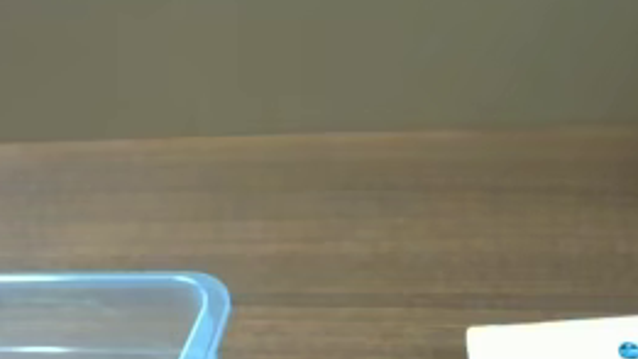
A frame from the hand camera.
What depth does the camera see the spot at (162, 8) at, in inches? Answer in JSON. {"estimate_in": 24.2}
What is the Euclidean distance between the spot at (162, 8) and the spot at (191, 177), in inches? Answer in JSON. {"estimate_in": 5.2}
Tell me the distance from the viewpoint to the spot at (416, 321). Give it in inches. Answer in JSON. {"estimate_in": 16.5}
